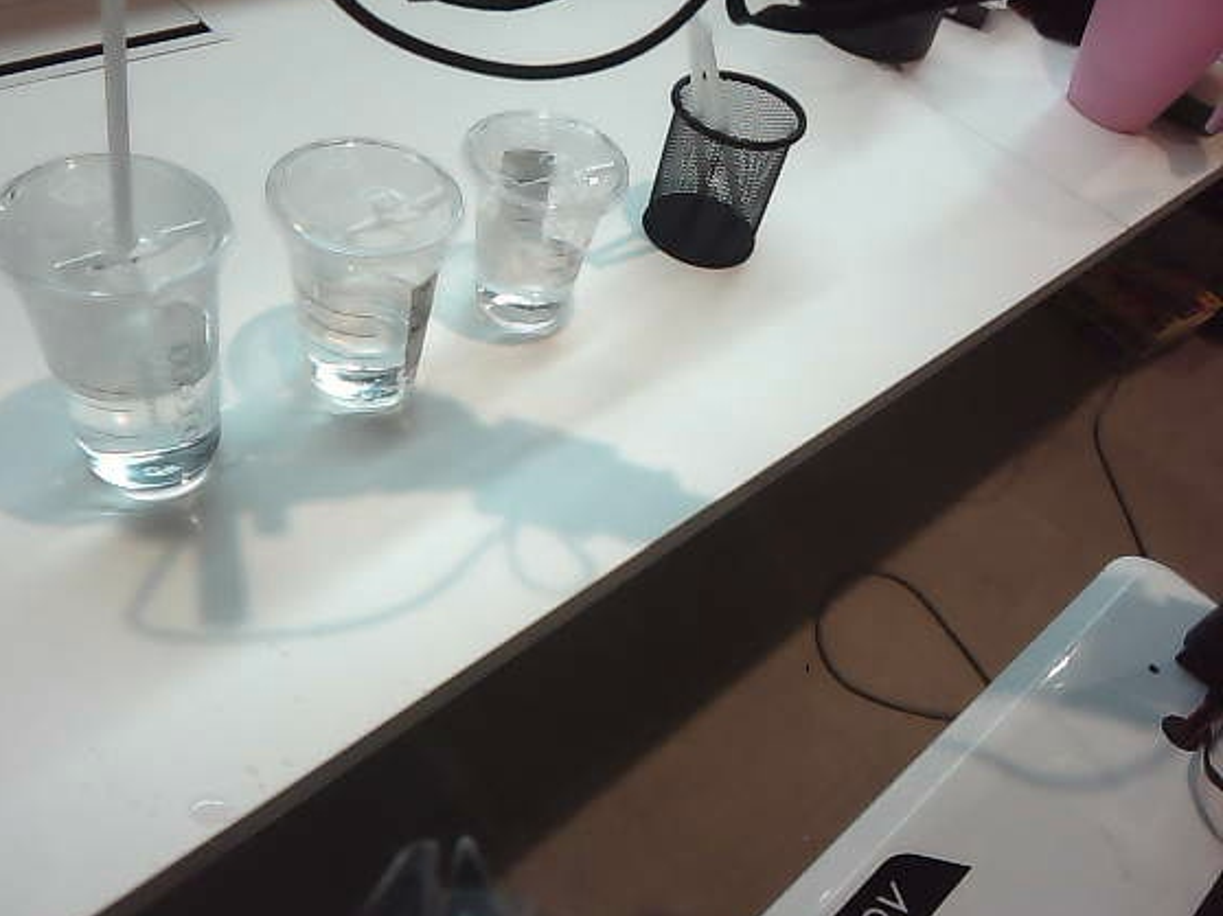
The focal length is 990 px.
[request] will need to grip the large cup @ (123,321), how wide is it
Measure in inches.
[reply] 3.2in
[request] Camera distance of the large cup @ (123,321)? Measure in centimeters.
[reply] 40.6cm
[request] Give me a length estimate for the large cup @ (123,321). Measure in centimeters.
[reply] 15.3cm
